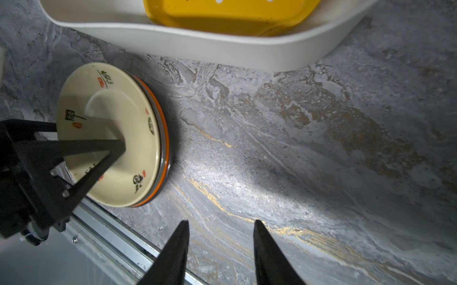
toward the cream plate at [105, 110], the camera-relative depth direction for the yellow scalloped plate at [264, 18]: farther
The vertical direction in the picture that takes the yellow scalloped plate at [264, 18] to the cream plate at [105, 110] is down.
The side of the image the yellow scalloped plate at [264, 18] must move toward to reach the cream plate at [105, 110] is the left.
